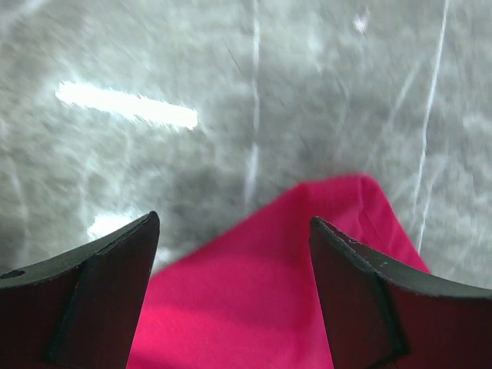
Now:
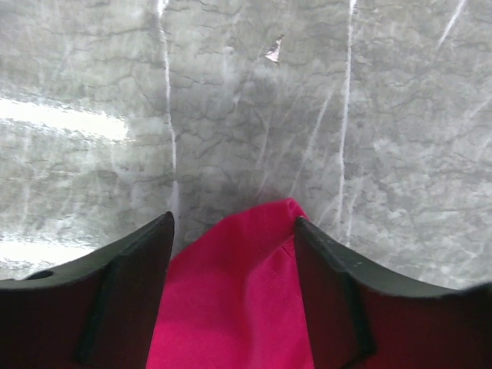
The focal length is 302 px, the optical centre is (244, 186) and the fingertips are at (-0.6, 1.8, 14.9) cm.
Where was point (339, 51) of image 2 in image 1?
[433, 20]
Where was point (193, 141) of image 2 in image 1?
[275, 107]
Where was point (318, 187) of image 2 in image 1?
[396, 162]
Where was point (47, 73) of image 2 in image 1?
[155, 41]
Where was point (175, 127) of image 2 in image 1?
[259, 92]
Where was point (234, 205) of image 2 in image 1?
[309, 172]
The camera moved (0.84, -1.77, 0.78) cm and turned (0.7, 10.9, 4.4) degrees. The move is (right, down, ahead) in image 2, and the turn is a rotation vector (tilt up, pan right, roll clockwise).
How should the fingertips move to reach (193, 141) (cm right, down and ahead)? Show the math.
In image 1: (275, 107)
Lens distortion: small
Without the rotation = (275, 107) rotated by (-0.7, -10.9, -4.4) degrees = (211, 111)
Shift in y = 111 - 141 = -30 px
Pixels from centre = 111 - 186 = -75 px
Depth = (focal length * move down - pixels from centre * move ahead) / shift = (302 * (-1.77) - (-75) * 0.78) / (-30) = (-534.54 - (-58.5)) / (-30) = -476.04 / (-30) = 15.9 cm
Right of the camera = (x - centre x) * depth / focal length = (193 - 244) * 15.9 / 302 = -2.7 cm
Down from the camera = (y - centre y) * depth / focal length = (141 - 186) * 15.9 / 302 = -2.4 cm
Offset = (right, down, depth) - fingertips = (-2.7, -2.4, 15.9) - (-0.6, 1.8, 14.9) = (-2.1, -4.2, 1.0) cm
Between the fingers? no
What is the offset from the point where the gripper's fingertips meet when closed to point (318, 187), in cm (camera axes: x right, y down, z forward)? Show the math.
In image 1: (396, 162)
Lens distortion: small
Without the rotation = (396, 162) rotated by (-0.7, -10.9, -4.4) degrees = (328, 159)
Shift in y = 159 - 187 = -28 px
Pixels from centre = 159 - 186 = -27 px
Depth = (focal length * move down - pixels from centre * move ahead) / shift = (302 * (-1.77) - (-27) * 0.78) / (-28) = (-534.54 - (-21.06)) / (-28) = -513.48 / (-28) = 18.3 cm
Right of the camera = (x - centre x) * depth / focal length = (318 - 244) * 18.3 / 302 = 4.5 cm
Down from the camera = (y - centre y) * depth / focal length = (187 - 186) * 18.3 / 302 = 0.1 cm
Offset = (right, down, depth) - fingertips = (4.5, 0.1, 18.3) - (-0.6, 1.8, 14.9) = (5.1, -1.7, 3.4) cm
Between the fingers? no
